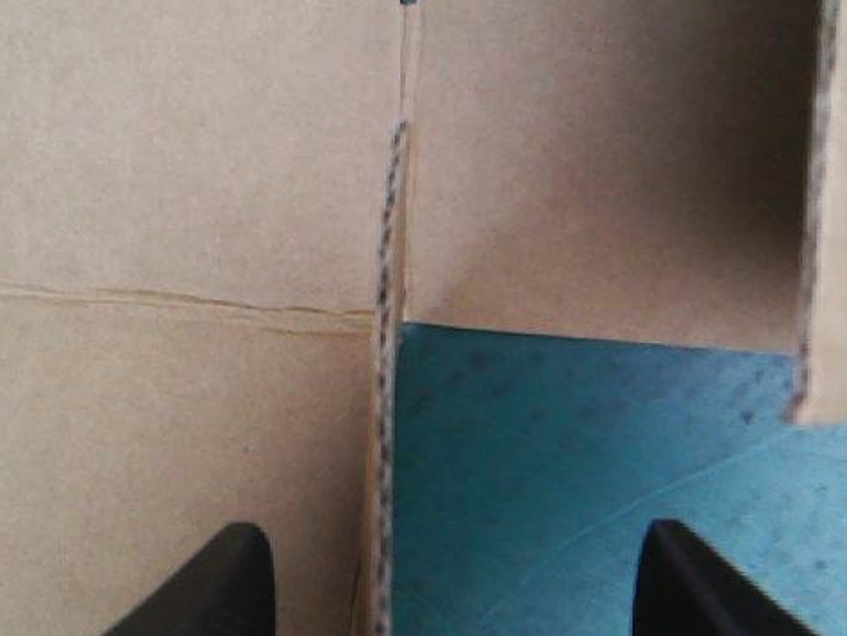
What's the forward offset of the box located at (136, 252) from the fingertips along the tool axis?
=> Looks like 7.5 centimetres.
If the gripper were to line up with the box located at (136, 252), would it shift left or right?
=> Hmm, left.
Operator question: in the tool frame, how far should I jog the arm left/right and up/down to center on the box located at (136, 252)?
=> It's 6.4 centimetres left and 2.8 centimetres up in the gripper's frame.
